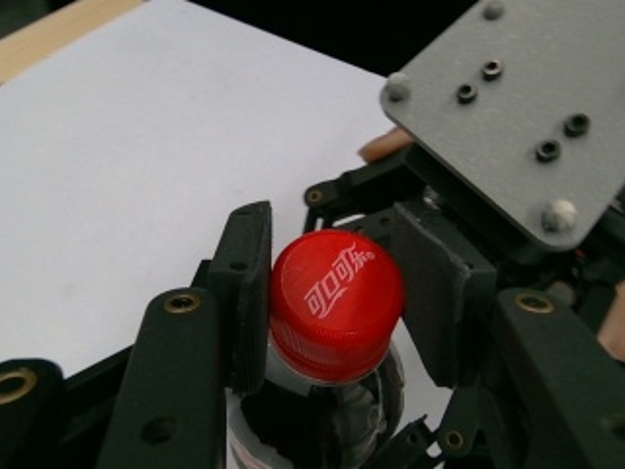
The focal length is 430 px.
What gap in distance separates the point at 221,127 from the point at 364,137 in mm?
146

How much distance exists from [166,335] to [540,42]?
0.096m

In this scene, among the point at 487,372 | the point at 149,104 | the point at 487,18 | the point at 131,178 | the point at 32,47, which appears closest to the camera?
the point at 487,372

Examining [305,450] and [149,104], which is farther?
[149,104]

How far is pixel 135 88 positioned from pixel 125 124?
0.178 ft

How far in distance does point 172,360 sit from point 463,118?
0.255 feet

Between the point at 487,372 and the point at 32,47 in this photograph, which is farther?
the point at 32,47

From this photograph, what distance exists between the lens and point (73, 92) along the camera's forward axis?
41.6 cm

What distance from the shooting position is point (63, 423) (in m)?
0.062

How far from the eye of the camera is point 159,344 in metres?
0.063

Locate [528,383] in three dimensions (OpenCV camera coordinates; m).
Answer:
(0.031, 0.021, 0.061)

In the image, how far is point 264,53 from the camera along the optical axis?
0.504 metres

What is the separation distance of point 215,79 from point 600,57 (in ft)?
1.410

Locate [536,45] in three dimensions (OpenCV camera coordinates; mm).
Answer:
(48, -41, 93)

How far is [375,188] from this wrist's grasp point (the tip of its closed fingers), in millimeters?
57

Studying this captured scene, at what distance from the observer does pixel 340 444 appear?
125 millimetres

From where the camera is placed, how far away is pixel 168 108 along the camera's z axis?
0.423 meters

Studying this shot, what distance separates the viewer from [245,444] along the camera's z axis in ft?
0.422

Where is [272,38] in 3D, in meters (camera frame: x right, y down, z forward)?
(-0.050, -0.245, 0.526)

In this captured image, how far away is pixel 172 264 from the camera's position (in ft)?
1.066

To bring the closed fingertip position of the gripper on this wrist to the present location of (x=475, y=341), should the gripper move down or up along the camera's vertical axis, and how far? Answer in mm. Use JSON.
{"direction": "down", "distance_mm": 18}

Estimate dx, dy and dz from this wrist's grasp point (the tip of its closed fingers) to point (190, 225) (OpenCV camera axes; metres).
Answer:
(-0.108, -0.009, 0.236)

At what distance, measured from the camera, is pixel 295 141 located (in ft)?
1.388

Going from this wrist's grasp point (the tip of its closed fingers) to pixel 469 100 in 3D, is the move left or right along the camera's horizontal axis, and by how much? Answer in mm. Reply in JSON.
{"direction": "right", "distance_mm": 28}

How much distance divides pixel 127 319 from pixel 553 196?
284mm

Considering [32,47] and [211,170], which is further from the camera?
[32,47]

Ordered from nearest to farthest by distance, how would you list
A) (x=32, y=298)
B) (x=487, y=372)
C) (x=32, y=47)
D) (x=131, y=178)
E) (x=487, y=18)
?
(x=487, y=372)
(x=487, y=18)
(x=32, y=298)
(x=131, y=178)
(x=32, y=47)
